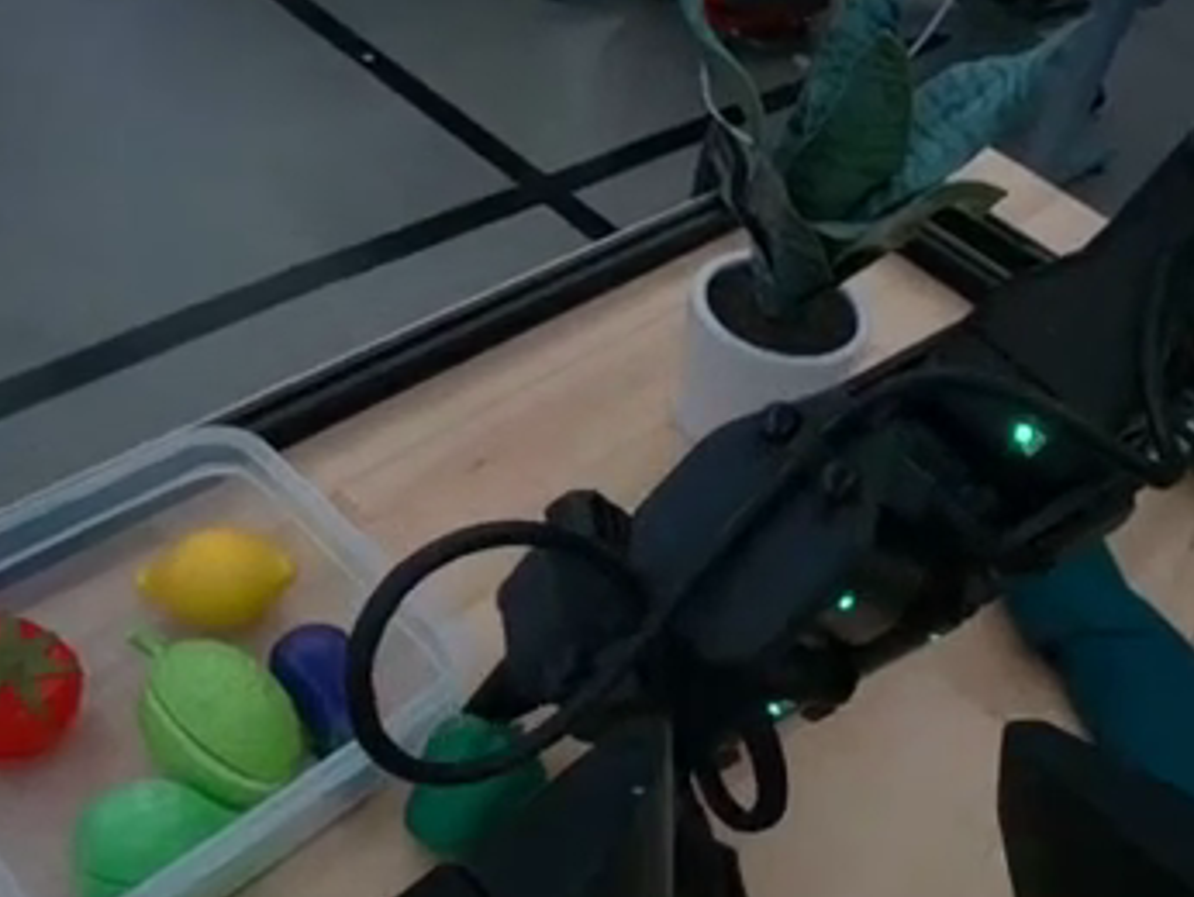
Prompt: Can you tell whether the yellow lemon is broader than 3 inches?
(A) Yes
(B) No
Response: B

Prompt: Measure the spiky green plant located at (836, 177) to the white pot located at (743, 374), straight line.
(A) 0.8 inches
(B) 2.4 inches
(C) 1.4 inches
(D) 4.3 inches
Response: D

Prompt: How far does the camera sit from the yellow lemon?
(A) 17.9 inches
(B) 30.0 inches
Response: A

